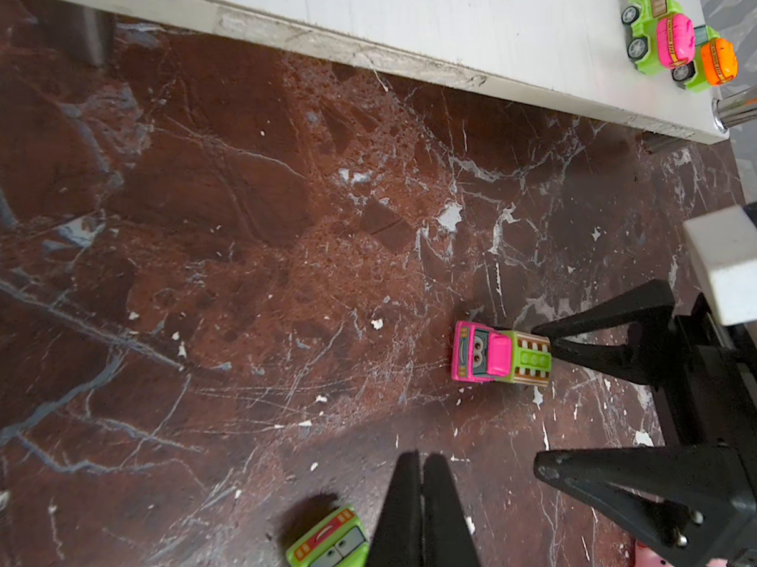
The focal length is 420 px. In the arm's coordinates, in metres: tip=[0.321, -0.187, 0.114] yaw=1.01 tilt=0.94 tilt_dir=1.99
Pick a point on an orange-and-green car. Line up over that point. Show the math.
Orange-and-green car: pixel (327, 556)
Where the gripper would land: (270, 428)
Gap right in the picture ~ 0.019 m
Gap up in the picture ~ -0.042 m
Picture right, in the arm's axes = (cos(yaw), sin(yaw)) = (cos(1.01), sin(1.01)) = (0.532, 0.847)
Picture up, in the arm's axes = (-sin(yaw), cos(yaw)) = (-0.847, 0.532)
Move = gap right * picture right + gap up * picture up = 0.019 * (0.532, 0.847) + (-0.042) * (-0.847, 0.532) = (0.046, -0.006) m
Goal = tip + move = (0.321, -0.187) + (0.046, -0.006) = (0.367, -0.193) m
Length of the move = sqrt(0.046**2 + (-0.006)**2) = 0.046 m
Lined up before moving (within 0.02 m)? 0.046 >= 0.02, so no
